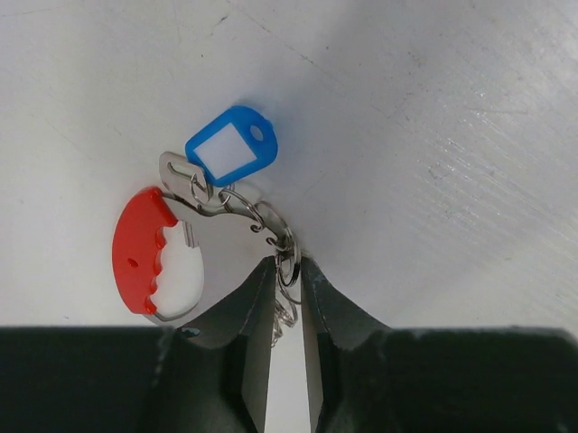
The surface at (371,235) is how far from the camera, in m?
It's 0.131 m away.
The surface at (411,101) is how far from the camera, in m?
It's 0.097 m away.
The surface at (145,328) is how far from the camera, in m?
It's 0.035 m away.
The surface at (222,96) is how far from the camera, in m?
It's 0.115 m away.
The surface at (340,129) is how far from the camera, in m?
It's 0.109 m away.
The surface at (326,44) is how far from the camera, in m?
It's 0.095 m away.
